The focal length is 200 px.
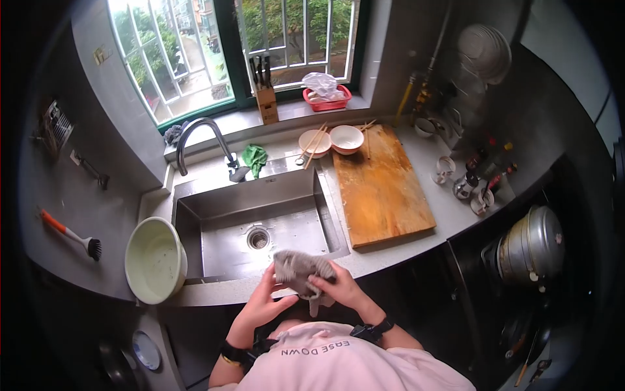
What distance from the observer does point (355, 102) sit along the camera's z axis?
36.07 inches

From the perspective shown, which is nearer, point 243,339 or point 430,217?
point 243,339

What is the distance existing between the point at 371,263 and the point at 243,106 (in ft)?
2.690

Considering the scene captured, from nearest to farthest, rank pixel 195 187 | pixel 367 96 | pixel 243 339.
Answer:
pixel 243 339, pixel 195 187, pixel 367 96

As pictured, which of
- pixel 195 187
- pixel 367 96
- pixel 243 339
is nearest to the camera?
pixel 243 339

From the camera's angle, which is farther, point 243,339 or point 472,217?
point 472,217

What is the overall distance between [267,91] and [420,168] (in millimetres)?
698

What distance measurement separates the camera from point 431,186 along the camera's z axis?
0.757m

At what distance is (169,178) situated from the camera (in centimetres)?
72.3

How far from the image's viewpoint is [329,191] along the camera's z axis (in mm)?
748

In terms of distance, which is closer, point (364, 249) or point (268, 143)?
point (364, 249)

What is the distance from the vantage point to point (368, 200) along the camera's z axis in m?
0.674

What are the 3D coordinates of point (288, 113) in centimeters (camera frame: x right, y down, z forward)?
(-19.0, -42.2, 106.4)

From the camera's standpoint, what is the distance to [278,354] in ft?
0.719

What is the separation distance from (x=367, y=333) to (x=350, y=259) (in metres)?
0.318

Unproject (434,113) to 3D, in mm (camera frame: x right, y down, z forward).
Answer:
(535, -359, 794)

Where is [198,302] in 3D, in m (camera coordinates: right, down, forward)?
(-0.419, 0.385, 0.498)

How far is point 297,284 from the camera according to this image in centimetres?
34.7

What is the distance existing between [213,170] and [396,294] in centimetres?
132.6

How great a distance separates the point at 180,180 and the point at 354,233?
0.792 metres

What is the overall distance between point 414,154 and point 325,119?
44.0 cm

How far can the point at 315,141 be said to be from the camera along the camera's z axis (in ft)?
2.505

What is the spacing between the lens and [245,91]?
2.529ft
